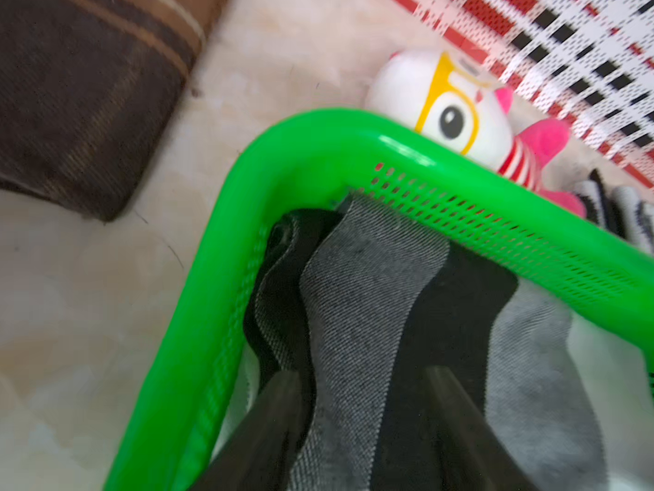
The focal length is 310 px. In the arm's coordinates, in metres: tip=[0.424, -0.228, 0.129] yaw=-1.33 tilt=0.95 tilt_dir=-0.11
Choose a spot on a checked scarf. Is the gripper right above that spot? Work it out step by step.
Checked scarf: at (368, 281)
Spot straight below the gripper: (276, 367)
Gap right in the picture: about 0.044 m
Gap up in the picture: about 0.047 m
Picture right, in the arm's axes = (cos(yaw), sin(yaw)) = (cos(-1.33), sin(-1.33)) = (0.238, -0.971)
Picture up, in the arm's axes = (-sin(yaw), cos(yaw)) = (0.971, 0.238)
Move = gap right * picture right + gap up * picture up = 0.044 * (0.238, -0.971) + 0.047 * (0.971, 0.238) = (0.056, -0.032) m
Target = tip + move = (0.424, -0.228) + (0.056, -0.032) = (0.480, -0.260) m
Distance to move = sqrt(0.056^2 + (-0.032)^2) = 0.064 m
Lined up (within 0.02 m)? 0.064 >= 0.02, so no
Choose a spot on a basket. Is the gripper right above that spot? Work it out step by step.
Basket: at (439, 160)
Spot straight below the gripper: (276, 367)
Gap right in the picture: about 0.059 m
Gap up in the picture: about 0.100 m
Picture right, in the arm's axes = (cos(yaw), sin(yaw)) = (cos(-1.33), sin(-1.33)) = (0.238, -0.971)
Picture up, in the arm's axes = (-sin(yaw), cos(yaw)) = (0.971, 0.238)
Move = gap right * picture right + gap up * picture up = 0.059 * (0.238, -0.971) + 0.100 * (0.971, 0.238) = (0.111, -0.033) m
Target = tip + move = (0.424, -0.228) + (0.111, -0.033) = (0.535, -0.261) m
Distance to move = sqrt(0.111^2 + (-0.033)^2) = 0.116 m
Lined up (within 0.02 m)? 0.116 >= 0.02, so no
